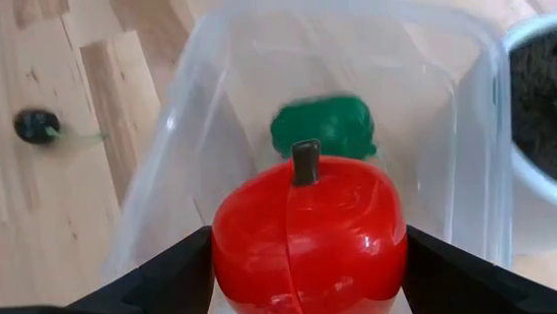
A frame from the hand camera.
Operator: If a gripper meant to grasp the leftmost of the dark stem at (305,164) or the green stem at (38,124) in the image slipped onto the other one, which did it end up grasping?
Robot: the dark stem
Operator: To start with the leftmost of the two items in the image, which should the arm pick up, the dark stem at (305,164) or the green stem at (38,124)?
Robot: the green stem
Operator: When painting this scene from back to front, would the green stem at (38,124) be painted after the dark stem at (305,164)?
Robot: no
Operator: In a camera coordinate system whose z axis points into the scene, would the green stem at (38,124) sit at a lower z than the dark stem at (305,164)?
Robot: no
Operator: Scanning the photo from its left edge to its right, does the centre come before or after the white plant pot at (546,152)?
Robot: before
